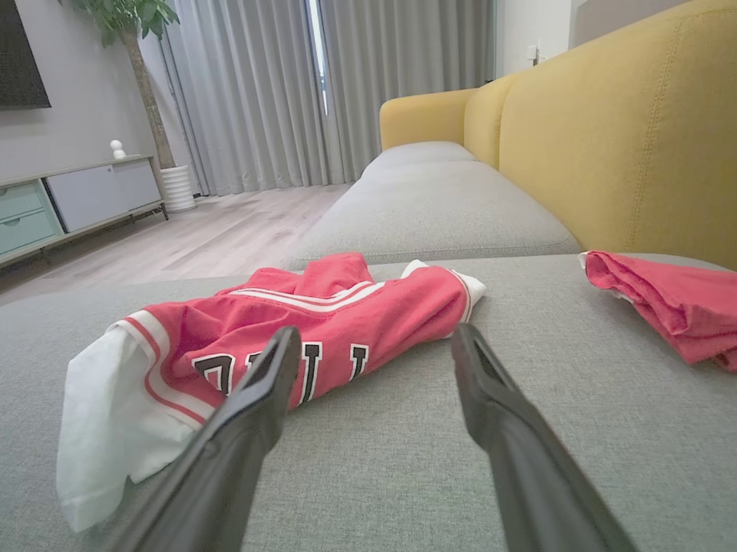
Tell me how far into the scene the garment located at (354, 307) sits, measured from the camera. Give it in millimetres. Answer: 280mm
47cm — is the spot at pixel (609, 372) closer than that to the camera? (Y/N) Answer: Y
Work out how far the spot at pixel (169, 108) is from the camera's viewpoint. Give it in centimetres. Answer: 374cm
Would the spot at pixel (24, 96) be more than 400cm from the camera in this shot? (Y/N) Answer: N
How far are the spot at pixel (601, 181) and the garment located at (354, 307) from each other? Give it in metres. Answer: 0.58m
